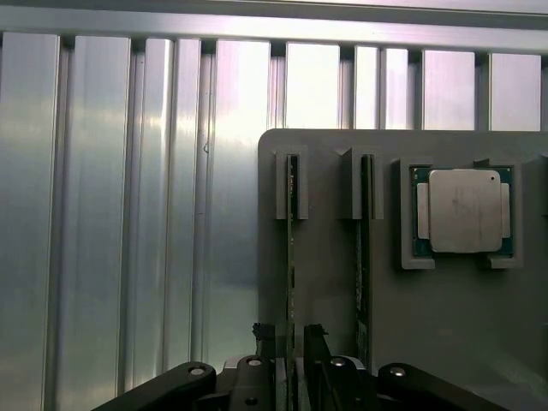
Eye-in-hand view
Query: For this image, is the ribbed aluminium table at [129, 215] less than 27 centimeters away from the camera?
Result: Yes.
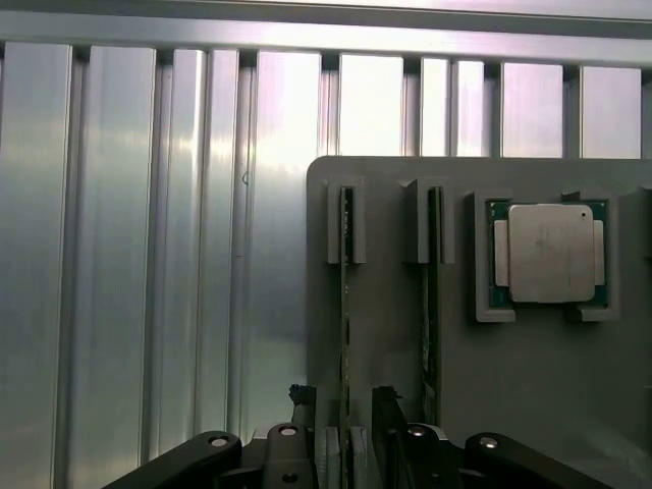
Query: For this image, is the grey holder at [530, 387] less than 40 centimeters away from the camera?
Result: Yes.
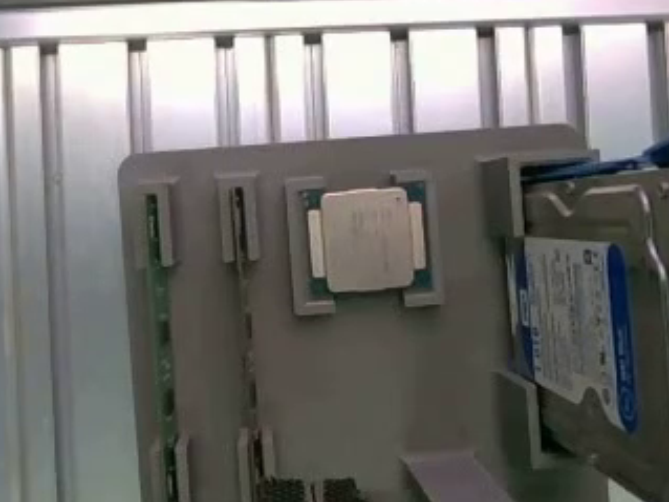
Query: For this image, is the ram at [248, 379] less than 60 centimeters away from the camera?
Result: Yes.
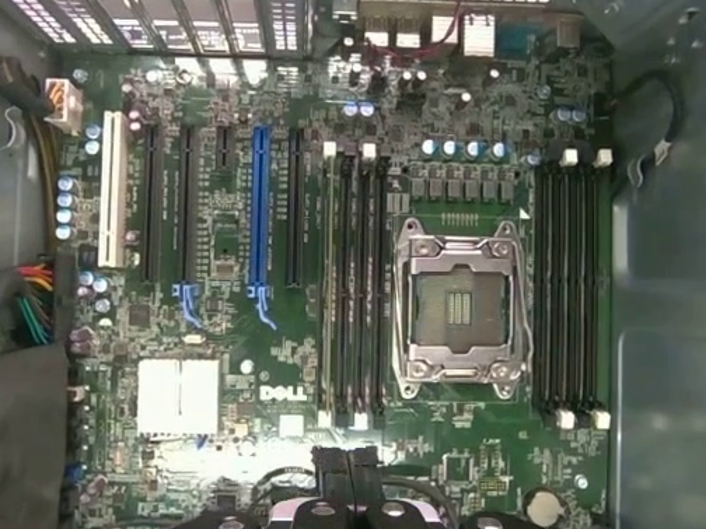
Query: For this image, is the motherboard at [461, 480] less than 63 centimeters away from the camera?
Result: Yes.
